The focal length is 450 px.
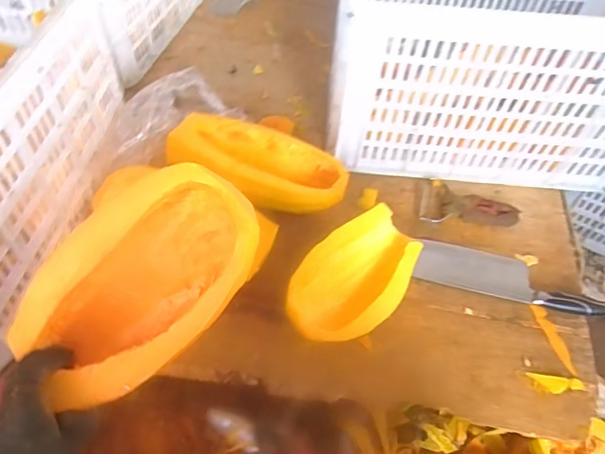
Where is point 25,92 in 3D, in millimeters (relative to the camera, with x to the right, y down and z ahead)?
(-308, -148, 485)

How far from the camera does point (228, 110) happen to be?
82.9 cm

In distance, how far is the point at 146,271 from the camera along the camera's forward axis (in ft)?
1.352

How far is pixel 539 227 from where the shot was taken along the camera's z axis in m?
0.737

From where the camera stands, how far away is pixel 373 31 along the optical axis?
0.605 meters

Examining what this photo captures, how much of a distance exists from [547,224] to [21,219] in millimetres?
763

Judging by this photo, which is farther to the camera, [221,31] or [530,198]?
[221,31]

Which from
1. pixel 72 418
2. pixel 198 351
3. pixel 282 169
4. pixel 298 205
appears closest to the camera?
pixel 72 418

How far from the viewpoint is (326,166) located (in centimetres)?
72.4

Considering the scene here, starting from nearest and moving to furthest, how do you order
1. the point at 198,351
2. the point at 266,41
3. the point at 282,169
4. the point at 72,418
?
the point at 72,418, the point at 198,351, the point at 282,169, the point at 266,41

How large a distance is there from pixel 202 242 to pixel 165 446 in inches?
17.91

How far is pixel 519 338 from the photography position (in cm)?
62.8

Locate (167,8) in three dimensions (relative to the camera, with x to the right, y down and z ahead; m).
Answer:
(-0.303, -0.487, 0.994)

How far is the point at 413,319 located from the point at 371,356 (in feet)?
0.262

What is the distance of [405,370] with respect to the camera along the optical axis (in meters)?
0.585

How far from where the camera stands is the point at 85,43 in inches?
24.27

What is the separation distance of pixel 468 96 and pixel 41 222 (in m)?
0.614

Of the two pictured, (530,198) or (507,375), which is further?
(530,198)

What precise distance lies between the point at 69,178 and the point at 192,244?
1.053ft

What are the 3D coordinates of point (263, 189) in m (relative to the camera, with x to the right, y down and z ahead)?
(-0.055, -0.051, 0.623)

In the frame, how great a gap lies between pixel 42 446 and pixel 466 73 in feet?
2.137

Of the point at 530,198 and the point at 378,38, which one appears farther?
the point at 530,198

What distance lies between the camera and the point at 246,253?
0.335m
